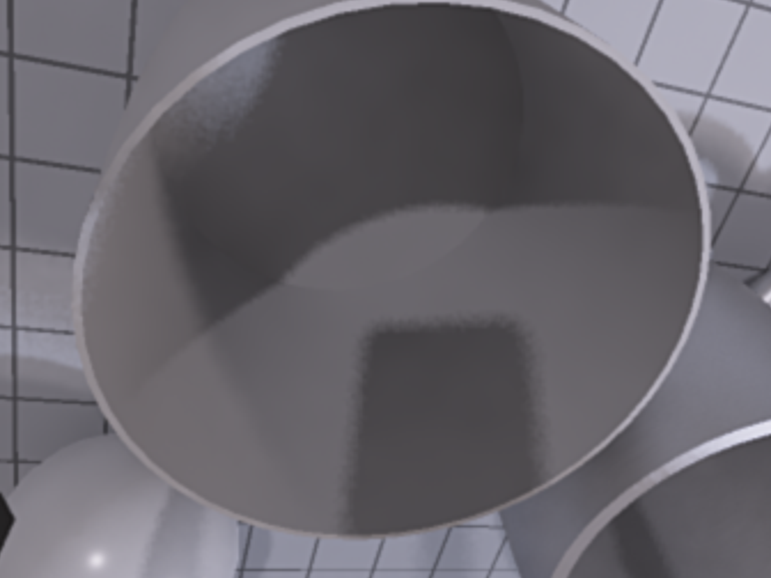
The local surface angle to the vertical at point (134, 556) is 40°.
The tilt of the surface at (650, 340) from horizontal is 90°.
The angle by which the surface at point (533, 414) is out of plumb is 1°.
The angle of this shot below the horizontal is 56°.
